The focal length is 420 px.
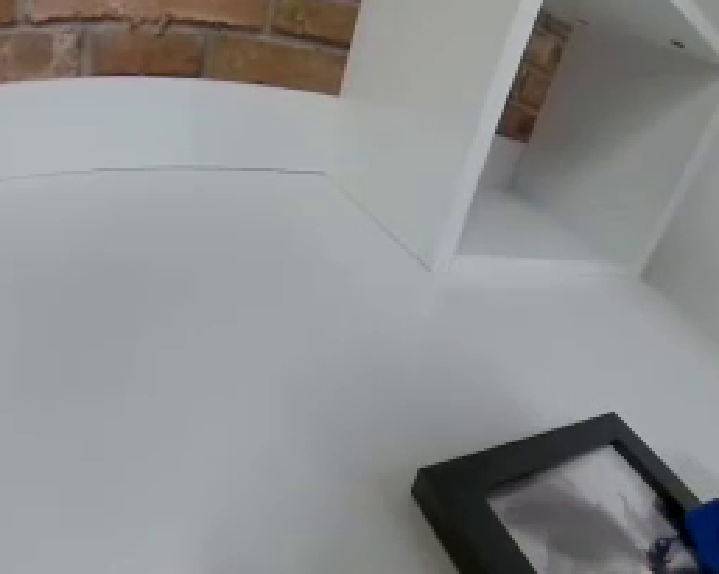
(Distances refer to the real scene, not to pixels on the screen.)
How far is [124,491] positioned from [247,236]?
0.203 meters

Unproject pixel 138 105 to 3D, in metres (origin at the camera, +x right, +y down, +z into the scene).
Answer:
(-0.199, -0.166, 0.377)

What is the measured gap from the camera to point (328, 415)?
0.165 m

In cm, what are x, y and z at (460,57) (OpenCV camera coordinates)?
(6.0, -15.6, 27.3)

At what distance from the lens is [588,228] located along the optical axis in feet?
1.512

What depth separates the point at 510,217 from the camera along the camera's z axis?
44.6 cm

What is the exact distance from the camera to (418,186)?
1.042 ft

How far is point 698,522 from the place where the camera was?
106mm

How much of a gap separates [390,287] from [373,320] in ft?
0.142

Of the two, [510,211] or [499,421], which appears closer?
[499,421]

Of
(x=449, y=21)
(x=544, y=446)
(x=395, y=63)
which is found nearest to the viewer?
(x=544, y=446)

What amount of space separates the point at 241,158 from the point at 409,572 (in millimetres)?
409

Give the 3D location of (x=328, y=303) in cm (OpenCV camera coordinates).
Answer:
(-1.7, 0.9, 24.1)

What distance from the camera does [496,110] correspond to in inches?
10.05

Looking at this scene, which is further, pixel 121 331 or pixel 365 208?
pixel 365 208

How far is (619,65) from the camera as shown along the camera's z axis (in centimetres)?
41.9

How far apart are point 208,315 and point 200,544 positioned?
4.82 inches

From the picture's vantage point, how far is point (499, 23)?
0.788ft

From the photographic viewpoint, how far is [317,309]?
0.769 feet

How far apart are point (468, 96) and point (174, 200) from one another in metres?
0.228

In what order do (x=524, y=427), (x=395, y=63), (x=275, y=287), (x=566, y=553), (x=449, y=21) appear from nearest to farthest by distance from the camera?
1. (x=566, y=553)
2. (x=524, y=427)
3. (x=275, y=287)
4. (x=449, y=21)
5. (x=395, y=63)

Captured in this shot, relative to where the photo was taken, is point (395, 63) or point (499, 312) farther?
point (395, 63)

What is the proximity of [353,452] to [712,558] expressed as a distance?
0.466 feet
